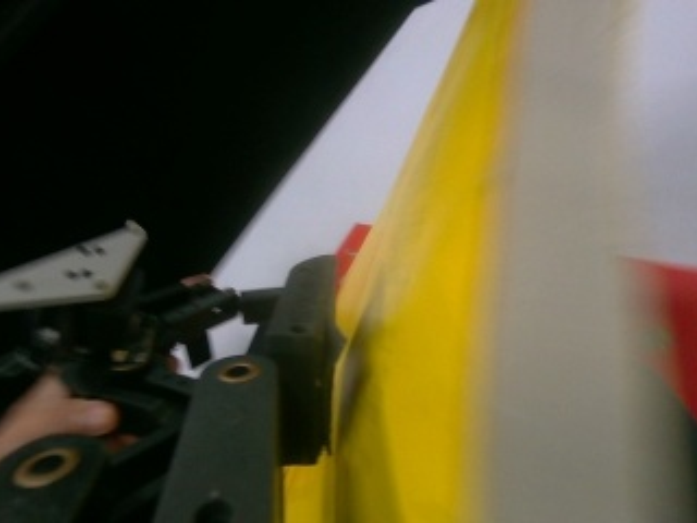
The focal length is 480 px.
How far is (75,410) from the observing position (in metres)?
0.23

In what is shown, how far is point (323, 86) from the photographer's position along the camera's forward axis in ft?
4.33

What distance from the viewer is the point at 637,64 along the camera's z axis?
261 millimetres

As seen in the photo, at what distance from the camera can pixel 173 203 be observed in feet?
3.75

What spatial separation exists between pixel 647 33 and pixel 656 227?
14.6cm

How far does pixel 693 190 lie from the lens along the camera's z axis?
19.2 cm

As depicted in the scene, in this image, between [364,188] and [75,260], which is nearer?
[75,260]

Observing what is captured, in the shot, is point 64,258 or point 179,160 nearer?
point 64,258

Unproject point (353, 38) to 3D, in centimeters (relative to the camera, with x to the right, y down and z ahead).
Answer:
(1.6, -64.0, 135.4)

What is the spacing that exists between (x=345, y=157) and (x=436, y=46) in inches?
5.82

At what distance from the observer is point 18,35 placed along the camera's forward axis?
0.96 meters

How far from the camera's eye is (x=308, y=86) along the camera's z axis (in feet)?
4.25

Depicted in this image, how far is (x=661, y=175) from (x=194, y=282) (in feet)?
0.90

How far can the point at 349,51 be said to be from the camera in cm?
135.0

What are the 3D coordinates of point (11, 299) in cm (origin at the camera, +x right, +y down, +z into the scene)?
(-15.2, 1.7, 21.5)

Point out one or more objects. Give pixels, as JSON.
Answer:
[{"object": "yellow book", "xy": [441, 327]}]

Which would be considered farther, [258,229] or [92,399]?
[258,229]

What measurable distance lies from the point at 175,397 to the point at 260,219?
0.32 m
